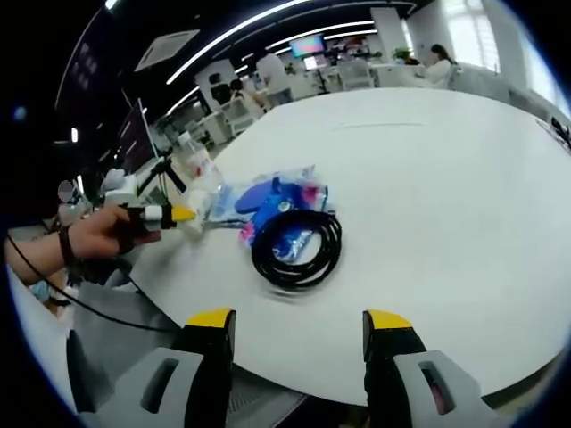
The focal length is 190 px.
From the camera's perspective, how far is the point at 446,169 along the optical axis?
0.808 feet

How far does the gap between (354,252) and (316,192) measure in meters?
0.11

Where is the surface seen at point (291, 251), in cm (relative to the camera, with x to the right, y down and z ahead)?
(-0.4, 3.9, 24.5)

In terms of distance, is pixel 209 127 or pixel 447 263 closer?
pixel 447 263

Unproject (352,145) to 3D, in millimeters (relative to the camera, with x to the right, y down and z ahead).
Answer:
(133, -174, 391)

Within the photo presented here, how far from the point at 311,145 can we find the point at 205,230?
0.33 m

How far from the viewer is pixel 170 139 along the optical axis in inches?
160.56

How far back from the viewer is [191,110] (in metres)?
3.93

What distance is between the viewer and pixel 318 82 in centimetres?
289.1

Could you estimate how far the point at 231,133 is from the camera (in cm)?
349.7

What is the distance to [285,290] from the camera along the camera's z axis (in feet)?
0.71

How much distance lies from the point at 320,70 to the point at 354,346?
12.322ft

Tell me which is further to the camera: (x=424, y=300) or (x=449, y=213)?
(x=449, y=213)

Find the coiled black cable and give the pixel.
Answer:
[297, 245]

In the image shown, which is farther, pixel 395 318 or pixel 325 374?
pixel 325 374

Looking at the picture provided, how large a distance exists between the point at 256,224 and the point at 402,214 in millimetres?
221

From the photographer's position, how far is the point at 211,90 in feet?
7.96

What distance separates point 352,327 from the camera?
161 millimetres
